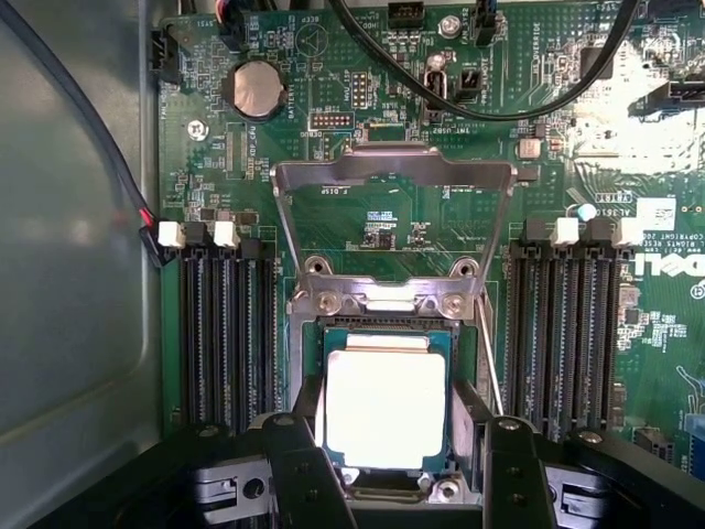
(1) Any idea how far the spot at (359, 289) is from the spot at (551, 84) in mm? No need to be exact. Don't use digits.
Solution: One hundred one millimetres
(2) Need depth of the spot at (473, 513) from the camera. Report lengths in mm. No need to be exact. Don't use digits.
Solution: Seventy-six millimetres
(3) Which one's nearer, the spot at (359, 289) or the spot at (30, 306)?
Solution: The spot at (30, 306)
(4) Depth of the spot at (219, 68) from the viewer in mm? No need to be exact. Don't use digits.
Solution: One hundred sixty-five millimetres
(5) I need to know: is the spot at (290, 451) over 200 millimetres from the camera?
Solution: No
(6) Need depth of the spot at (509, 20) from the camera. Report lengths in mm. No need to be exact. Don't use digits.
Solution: One hundred fifty-four millimetres
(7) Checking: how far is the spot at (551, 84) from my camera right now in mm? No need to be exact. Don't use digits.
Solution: One hundred fifty-four millimetres
